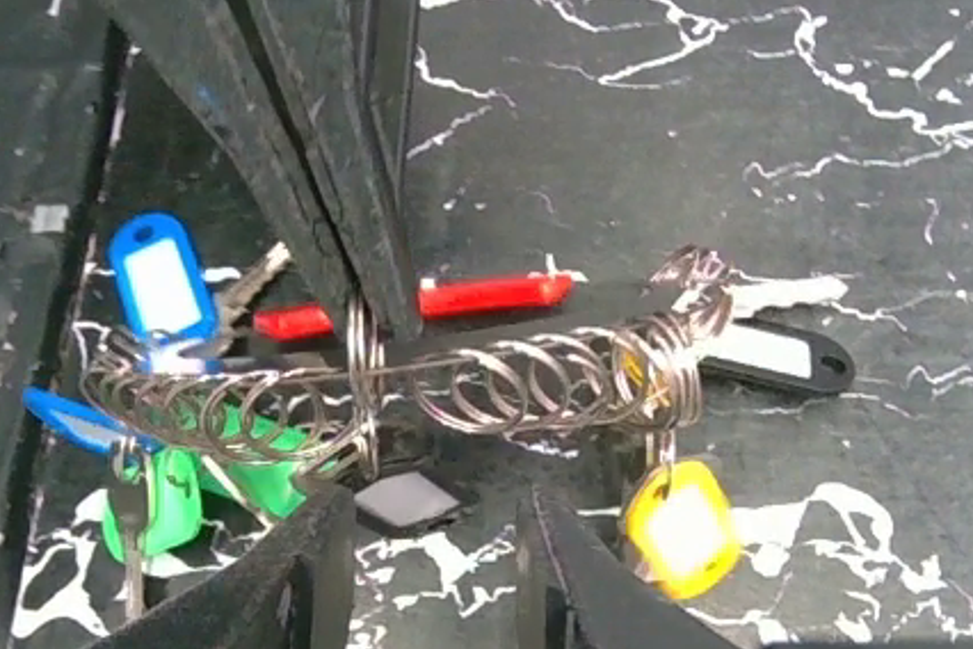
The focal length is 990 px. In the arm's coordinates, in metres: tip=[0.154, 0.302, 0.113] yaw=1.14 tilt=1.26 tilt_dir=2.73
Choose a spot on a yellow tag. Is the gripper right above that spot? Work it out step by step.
Yellow tag: at (677, 522)
Where the gripper would land: (471, 615)
Gap right in the picture ≈ 0.048 m
Gap up in the picture ≈ 0.017 m
Picture right, in the arm's axes = (cos(yaw), sin(yaw)) = (cos(1.14), sin(1.14)) = (0.418, 0.909)
Picture up, in the arm's axes = (-sin(yaw), cos(yaw)) = (-0.909, 0.418)
Move = gap right × picture right + gap up × picture up = 0.048 × (0.418, 0.909) + 0.017 × (-0.909, 0.418) = (0.005, 0.051) m
New position = tip + move = (0.154, 0.302) + (0.005, 0.051) = (0.159, 0.353) m
Length of the move = √(0.005² + 0.051²) = 0.051 m
Lined up (within 0.02 m)? 0.051 ≥ 0.02, so no
